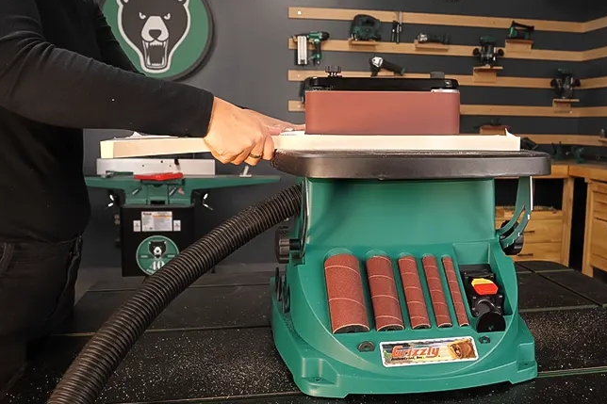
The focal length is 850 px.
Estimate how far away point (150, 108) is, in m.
1.357
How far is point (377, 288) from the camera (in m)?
1.462
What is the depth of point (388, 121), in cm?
150.8
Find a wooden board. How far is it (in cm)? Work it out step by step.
Pixel: (310, 143)
Edges: (101, 146), (519, 140)
Span in the image = √((519 − 101)² + (146 − 140)²) = 418 px
Actual span ≈ 73.3 cm
Distance = focal length × actual span / span in the image = 850 × 73.3 / 418 = 149.1 cm
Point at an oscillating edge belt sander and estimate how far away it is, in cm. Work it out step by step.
Pixel: (401, 259)
Edges: (386, 81), (412, 392)
Span in the image = √((412 − 386)² + (392 − 81)²) = 312 px
Actual span ≈ 54.5 cm
Distance = focal length × actual span / span in the image = 850 × 54.5 / 312 = 148.5 cm
